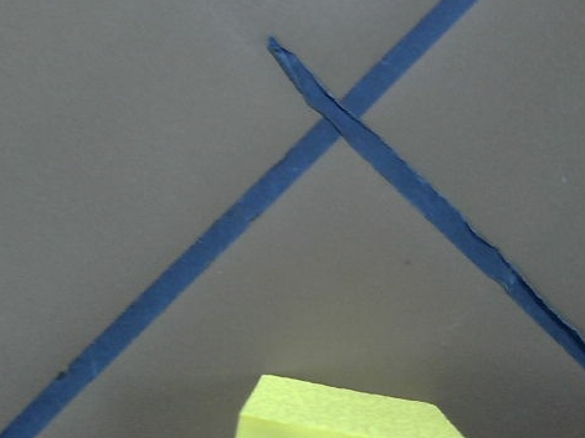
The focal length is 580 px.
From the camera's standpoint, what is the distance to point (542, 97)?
0.206 m

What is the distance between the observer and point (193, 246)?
206 mm

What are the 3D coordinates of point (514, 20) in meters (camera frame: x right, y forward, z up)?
(0.081, 0.209, 0.073)

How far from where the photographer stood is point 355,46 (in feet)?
0.692

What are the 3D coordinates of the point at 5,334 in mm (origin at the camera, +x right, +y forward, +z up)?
(-102, 206, -41)

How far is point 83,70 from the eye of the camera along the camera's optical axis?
214 mm

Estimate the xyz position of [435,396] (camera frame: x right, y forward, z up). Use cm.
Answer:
(4.9, 19.8, -6.1)

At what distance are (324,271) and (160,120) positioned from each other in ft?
0.266

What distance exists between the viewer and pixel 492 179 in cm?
20.4

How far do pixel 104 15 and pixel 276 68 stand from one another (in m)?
0.068

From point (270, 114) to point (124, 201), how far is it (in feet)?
0.201

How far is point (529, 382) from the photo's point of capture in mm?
198

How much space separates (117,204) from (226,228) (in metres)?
0.041

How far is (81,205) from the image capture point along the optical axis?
0.686 ft

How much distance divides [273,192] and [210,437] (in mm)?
87

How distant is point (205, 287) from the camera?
205 millimetres

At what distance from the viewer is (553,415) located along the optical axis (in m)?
0.196

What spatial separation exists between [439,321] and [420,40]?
10.2 cm
